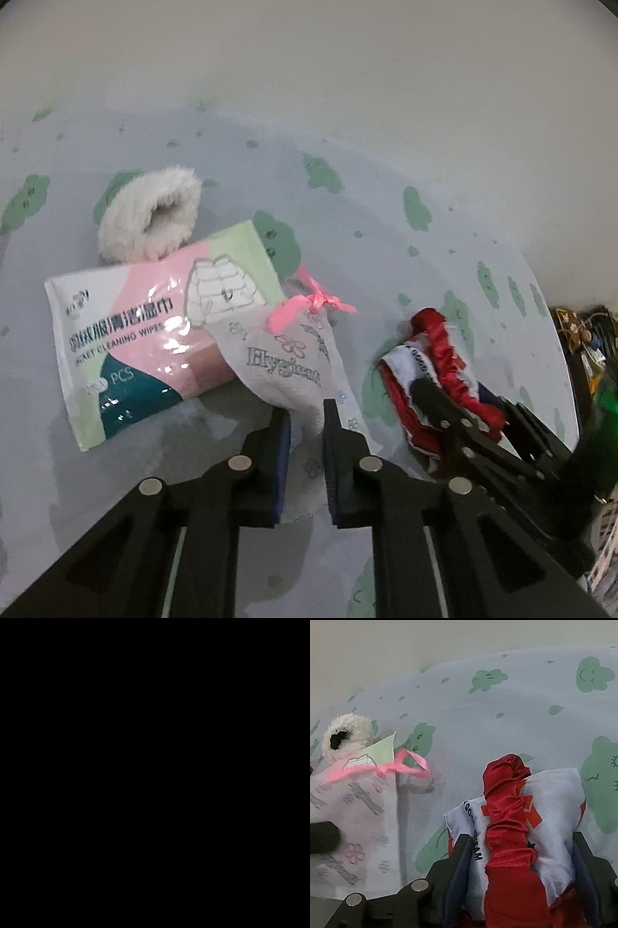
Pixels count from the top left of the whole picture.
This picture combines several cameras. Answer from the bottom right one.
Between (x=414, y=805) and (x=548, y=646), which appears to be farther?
(x=548, y=646)

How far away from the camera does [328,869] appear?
138 mm

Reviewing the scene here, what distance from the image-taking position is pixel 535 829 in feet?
0.317

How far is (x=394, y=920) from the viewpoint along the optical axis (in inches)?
2.43

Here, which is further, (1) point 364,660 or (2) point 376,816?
(1) point 364,660

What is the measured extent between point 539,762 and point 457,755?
2.46 inches

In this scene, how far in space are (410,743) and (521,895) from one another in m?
0.171

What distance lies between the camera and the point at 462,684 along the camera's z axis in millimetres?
255

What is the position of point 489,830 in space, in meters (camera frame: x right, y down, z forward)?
(0.011, 0.025, 0.101)

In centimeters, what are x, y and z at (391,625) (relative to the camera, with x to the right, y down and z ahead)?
(-12.3, -21.9, 28.9)

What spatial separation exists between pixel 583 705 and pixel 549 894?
0.489ft

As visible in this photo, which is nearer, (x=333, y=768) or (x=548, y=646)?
(x=333, y=768)

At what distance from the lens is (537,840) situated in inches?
3.69

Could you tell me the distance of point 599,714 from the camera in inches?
5.95

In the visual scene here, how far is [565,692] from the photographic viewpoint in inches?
7.20

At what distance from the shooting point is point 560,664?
21.5 cm

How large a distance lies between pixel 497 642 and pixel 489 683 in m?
0.080

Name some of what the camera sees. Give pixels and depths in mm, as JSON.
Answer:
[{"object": "pouch", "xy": [350, 810], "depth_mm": 151}]
